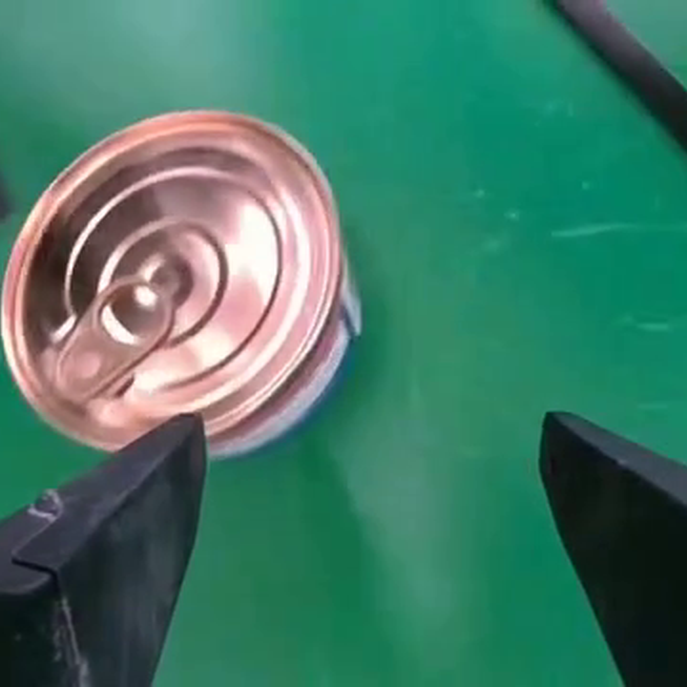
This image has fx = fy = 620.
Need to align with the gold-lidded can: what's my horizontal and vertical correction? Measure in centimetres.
Left 4.6 cm, then up 1.8 cm

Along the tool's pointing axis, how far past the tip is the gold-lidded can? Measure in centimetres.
~4.7 cm

